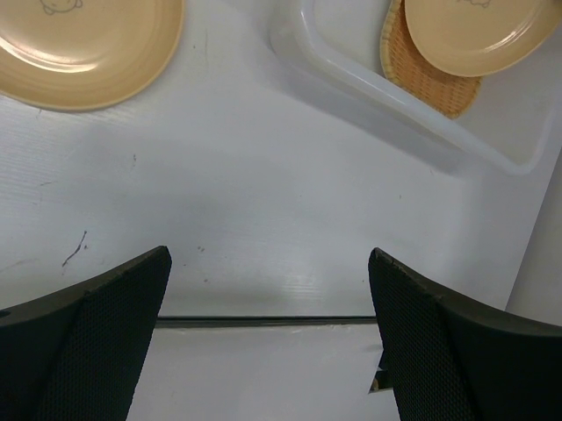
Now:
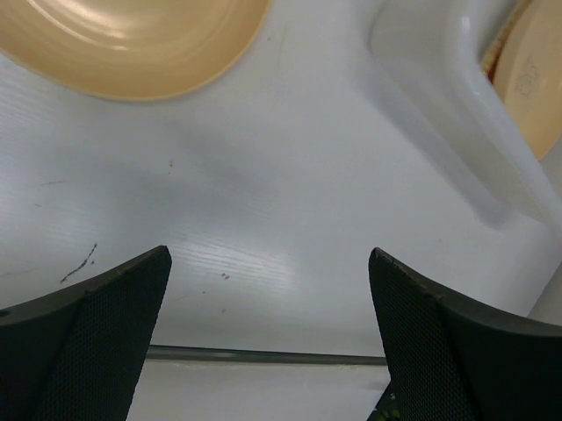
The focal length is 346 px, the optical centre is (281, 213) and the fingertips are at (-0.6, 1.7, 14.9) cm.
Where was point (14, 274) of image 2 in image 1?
[23, 262]
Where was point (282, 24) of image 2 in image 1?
[200, 33]
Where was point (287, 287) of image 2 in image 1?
[261, 255]
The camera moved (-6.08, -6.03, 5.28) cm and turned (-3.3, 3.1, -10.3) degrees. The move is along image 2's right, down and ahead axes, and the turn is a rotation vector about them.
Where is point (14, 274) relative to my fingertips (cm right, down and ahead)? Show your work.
Match in image 1: (23, 262)
Lens distortion: small
Corrected for the turn = (23, 262) rotated by (3.3, -3.1, 10.3) degrees = (-10, 193)
Parallax in y = 193 - 274 = -81 px
Pixels from centre = 193 - 213 = -20 px
Depth = (focal length · move down - pixels from centre · move ahead) / parallax = (346 · (-6.03) - (-20) · 5.28) / (-81) = (-2086.38 - (-105.6)) / (-81) = -1980.78 / (-81) = 24.5 cm
Right of the camera ≈ -19.2 cm
Down from the camera ≈ 4.3 cm
Offset = (right, down, depth) - fingertips = (-19.2, 4.3, 24.5) - (-0.6, 1.7, 14.9) = (-18.6, 2.6, 9.6) cm
Would closing now pinch that exact spot? no
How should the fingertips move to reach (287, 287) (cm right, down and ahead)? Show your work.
Match in image 1: (261, 255)
Lens distortion: small
Corrected for the turn = (261, 255) rotated by (3.3, -3.1, 10.3) degrees = (237, 229)
Parallax in y = 229 - 287 = -58 px
Pixels from centre = 229 - 213 = 16 px
Depth = (focal length · move down - pixels from centre · move ahead) / parallax = (346 · (-6.03) - 16 · 5.28) / (-58) = (-2086.38 - 84.48) / (-58) = -2170.86 / (-58) = 37.4 cm
Right of the camera = (x - centre x) · depth / focal length = (287 - 281) · 37.4 / 346 = 0.6 cm
Down from the camera = (y - centre y) · depth / focal length = (287 - 213) · 37.4 / 346 = 8.0 cm
Offset = (right, down, depth) - fingertips = (0.6, 8.0, 37.4) - (-0.6, 1.7, 14.9) = (1.2, 6.3, 22.5) cm
Would closing now pinch that exact spot? no
